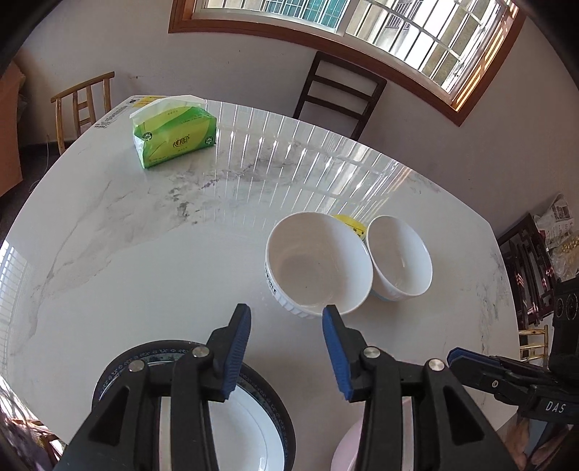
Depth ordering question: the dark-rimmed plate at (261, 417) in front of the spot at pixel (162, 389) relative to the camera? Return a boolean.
false
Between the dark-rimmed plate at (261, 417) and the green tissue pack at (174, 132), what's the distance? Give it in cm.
The distance is about 37.7 centimeters.
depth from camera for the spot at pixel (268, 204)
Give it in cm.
31.5 centimeters.
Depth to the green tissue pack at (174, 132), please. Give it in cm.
Looks like 27.4 centimeters.
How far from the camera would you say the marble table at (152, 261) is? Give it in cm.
22.8 centimeters or so.
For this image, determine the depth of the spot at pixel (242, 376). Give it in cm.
Roughly 17.5 centimeters from the viewpoint.
